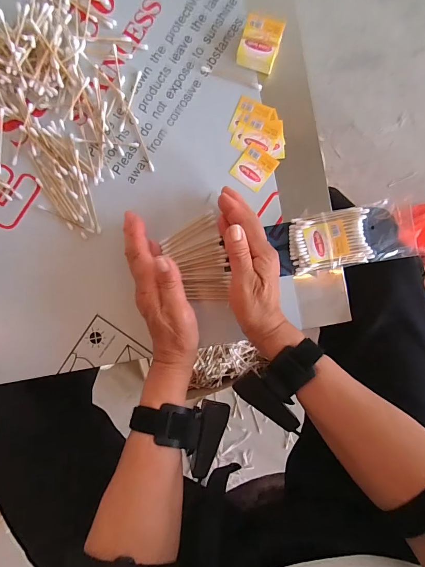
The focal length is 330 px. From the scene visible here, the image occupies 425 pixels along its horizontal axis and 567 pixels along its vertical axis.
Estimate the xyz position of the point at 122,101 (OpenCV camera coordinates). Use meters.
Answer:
(-0.102, -0.208, 0.381)

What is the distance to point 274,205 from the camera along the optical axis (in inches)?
15.12

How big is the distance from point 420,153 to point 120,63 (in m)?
0.79

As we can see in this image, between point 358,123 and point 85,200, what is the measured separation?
744 millimetres

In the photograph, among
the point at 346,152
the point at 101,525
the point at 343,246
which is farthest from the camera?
the point at 346,152

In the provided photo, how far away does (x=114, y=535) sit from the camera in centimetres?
25.9

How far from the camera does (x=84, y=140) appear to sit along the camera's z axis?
0.38m

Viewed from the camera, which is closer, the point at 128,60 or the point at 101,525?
the point at 101,525

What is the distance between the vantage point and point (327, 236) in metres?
0.37

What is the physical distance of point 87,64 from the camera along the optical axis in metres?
0.38

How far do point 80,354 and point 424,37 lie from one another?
105.1cm

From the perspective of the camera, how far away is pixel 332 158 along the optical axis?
838mm

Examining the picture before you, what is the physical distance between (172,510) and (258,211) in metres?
0.30

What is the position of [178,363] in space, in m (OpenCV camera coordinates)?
(-0.032, 0.075, 0.315)

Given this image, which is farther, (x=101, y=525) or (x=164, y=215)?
(x=164, y=215)

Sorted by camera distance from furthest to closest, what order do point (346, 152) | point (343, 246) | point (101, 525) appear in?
point (346, 152), point (343, 246), point (101, 525)

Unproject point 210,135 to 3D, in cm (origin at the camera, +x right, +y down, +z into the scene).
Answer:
(-0.3, -17.1, 38.5)

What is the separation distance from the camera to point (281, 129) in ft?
1.25

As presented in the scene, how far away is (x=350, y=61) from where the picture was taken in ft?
2.71

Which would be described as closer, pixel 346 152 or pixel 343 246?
pixel 343 246

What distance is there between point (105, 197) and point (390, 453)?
1.207 ft

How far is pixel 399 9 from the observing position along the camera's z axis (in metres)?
0.82

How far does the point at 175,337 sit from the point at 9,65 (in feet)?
1.12
